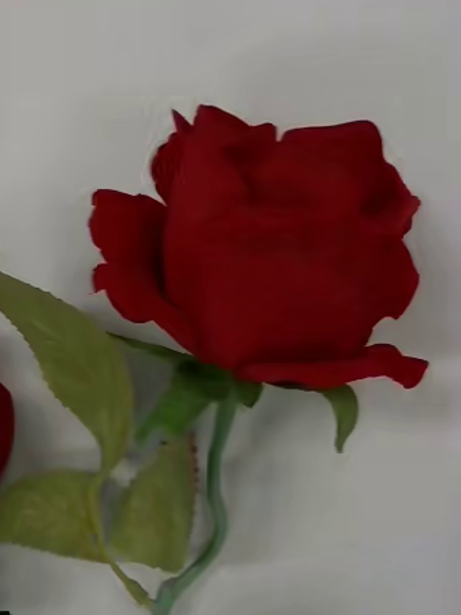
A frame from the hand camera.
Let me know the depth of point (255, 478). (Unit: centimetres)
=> 17.0
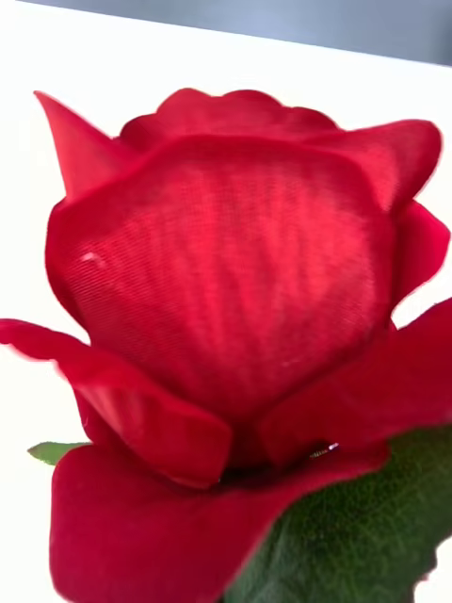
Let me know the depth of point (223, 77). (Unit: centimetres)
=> 27.3
